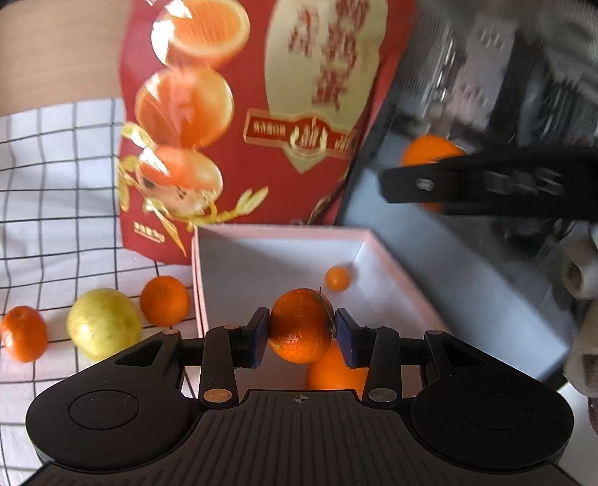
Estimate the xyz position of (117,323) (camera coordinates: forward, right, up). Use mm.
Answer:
(159, -126, -53)

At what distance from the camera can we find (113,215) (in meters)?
0.27

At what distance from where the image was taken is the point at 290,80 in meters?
0.20

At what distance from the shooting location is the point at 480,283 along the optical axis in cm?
22.1

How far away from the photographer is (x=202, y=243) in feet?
0.81

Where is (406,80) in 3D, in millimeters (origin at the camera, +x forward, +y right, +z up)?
(285, 132, 205)

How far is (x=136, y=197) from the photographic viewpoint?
0.788 ft

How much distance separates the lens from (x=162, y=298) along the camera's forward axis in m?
0.21

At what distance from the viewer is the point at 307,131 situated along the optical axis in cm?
23.7

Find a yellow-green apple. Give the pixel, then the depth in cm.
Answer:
[102,322], 15.1 cm

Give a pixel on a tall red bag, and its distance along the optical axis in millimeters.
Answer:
[239,112], 207 millimeters

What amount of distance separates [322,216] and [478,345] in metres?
0.22

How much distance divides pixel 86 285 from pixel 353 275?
30.9 cm

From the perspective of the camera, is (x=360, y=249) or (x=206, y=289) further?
(x=360, y=249)

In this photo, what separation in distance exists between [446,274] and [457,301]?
0.03 m

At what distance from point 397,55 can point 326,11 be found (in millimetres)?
98

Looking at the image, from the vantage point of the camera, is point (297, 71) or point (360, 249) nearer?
point (297, 71)

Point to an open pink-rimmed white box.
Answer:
[261,257]

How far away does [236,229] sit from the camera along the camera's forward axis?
25.6 cm

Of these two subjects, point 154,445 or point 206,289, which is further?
point 206,289

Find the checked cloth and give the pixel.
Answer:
[55,167]

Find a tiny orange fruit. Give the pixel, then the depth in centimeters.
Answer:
(337,278), 30.9 centimeters

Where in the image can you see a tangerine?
(24, 333)
